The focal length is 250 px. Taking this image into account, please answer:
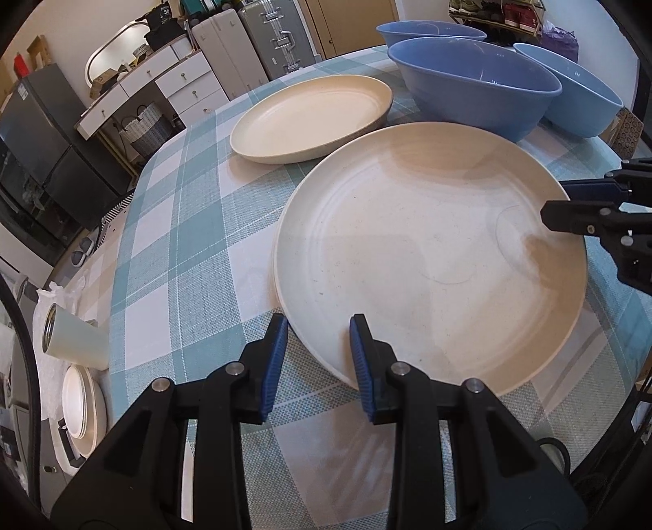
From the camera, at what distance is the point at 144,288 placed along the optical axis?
10.26 inches

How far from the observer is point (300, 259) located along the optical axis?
0.593ft

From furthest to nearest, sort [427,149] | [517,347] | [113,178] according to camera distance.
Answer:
[113,178] > [427,149] > [517,347]

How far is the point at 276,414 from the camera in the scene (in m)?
0.150

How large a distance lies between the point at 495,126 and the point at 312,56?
2.124 m

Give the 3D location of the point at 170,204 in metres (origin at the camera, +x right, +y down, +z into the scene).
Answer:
(-0.237, -0.080, 0.342)

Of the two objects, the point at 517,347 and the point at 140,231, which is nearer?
the point at 517,347

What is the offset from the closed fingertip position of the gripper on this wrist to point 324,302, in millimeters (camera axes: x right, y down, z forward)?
(3, -3, 35)

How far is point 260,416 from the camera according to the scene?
0.066 metres

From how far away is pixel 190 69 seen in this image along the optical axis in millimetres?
1324

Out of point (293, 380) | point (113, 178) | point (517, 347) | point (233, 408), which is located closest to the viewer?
point (233, 408)

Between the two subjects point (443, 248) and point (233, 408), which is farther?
point (443, 248)

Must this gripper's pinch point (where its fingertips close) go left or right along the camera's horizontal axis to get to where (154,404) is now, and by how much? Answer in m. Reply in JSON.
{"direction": "left", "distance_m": 0.053}

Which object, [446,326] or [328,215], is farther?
[328,215]

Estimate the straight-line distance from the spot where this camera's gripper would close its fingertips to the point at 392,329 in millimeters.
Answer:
57

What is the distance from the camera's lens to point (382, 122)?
25.9 centimetres

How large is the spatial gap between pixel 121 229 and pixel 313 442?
2.566ft

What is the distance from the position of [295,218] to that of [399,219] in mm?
85

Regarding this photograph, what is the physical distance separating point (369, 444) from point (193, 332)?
0.178m

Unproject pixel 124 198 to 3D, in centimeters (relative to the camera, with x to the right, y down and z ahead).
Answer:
(-183.2, -53.2, 177.5)

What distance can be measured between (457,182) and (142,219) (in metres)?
0.460

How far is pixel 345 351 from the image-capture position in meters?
0.140

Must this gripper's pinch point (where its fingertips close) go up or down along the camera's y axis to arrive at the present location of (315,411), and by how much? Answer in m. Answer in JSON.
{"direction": "down", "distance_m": 0.070}

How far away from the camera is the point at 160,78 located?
1.253m

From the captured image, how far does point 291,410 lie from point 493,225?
0.210m

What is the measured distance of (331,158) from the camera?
212 millimetres

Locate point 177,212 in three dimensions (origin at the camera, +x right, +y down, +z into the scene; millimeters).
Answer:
(-209, -63, 322)
